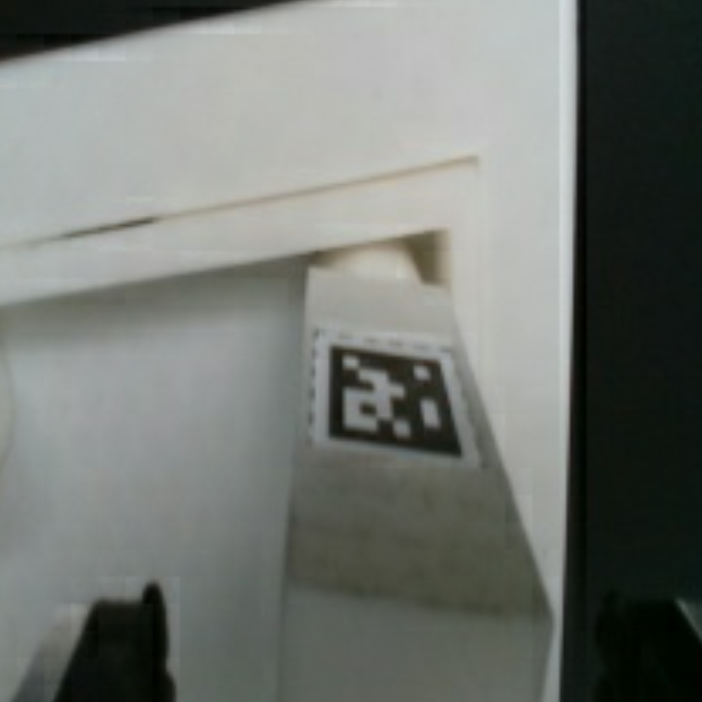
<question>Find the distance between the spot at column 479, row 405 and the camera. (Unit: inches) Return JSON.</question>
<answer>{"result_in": 3.6}</answer>
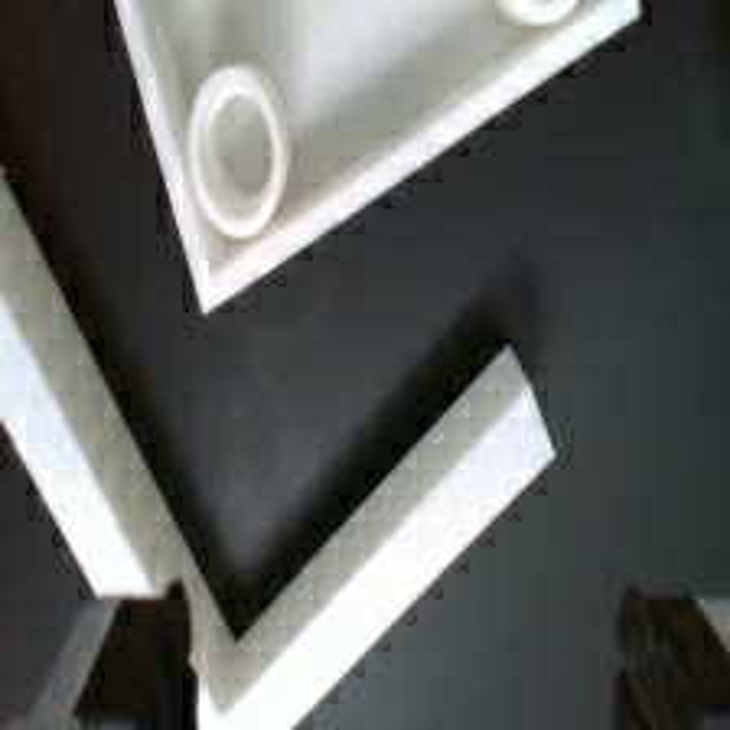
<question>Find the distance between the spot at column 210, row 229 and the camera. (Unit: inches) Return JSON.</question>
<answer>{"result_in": 7.4}</answer>
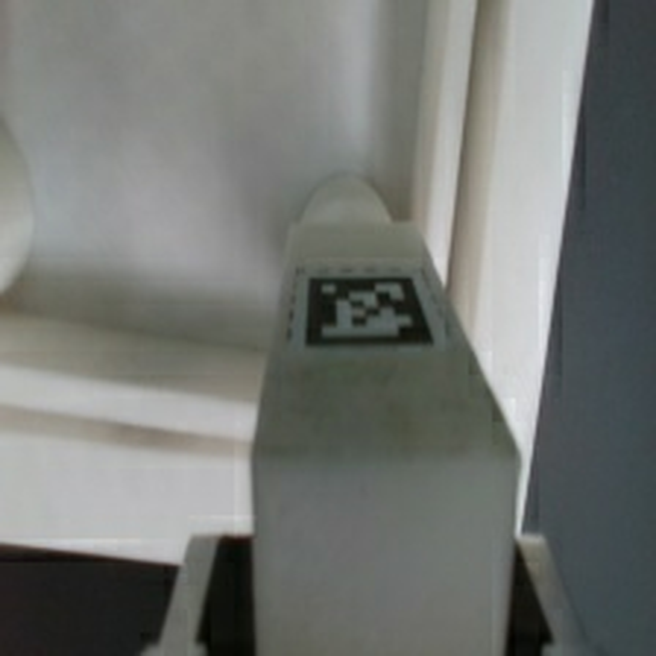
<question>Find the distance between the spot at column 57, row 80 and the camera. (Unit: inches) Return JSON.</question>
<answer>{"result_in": 5.4}</answer>
